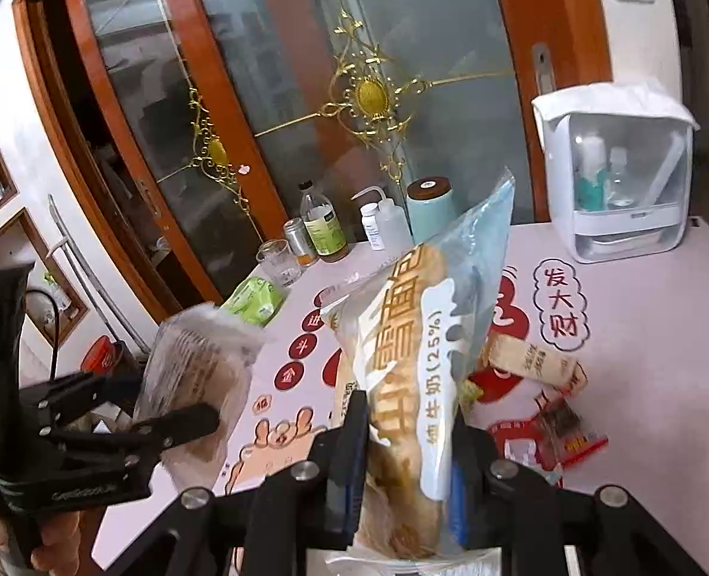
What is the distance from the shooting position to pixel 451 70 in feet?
1.937

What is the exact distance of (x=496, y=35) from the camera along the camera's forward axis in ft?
1.694

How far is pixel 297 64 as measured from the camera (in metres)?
0.659

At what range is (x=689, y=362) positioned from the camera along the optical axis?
323mm

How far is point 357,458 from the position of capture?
0.281ft

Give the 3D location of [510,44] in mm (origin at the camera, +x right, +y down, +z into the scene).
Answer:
(265, -453, 512)

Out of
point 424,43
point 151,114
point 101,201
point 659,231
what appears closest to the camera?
point 659,231

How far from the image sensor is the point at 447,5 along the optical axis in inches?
20.02

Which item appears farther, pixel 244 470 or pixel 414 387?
pixel 244 470

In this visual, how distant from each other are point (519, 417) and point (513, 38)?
0.631 meters

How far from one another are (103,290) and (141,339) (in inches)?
12.16

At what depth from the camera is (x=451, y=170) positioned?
0.727m

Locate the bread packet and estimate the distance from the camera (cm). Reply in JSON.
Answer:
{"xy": [419, 371], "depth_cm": 10.2}

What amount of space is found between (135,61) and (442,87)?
84.7 cm

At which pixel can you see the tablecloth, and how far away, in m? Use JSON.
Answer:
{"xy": [669, 371], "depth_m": 0.330}

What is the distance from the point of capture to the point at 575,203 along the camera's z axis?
1.579 feet

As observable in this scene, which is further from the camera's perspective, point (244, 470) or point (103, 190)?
point (103, 190)

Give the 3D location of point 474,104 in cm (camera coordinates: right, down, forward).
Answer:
(22.4, -36.4, 62.1)

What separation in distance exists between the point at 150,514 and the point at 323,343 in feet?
1.419
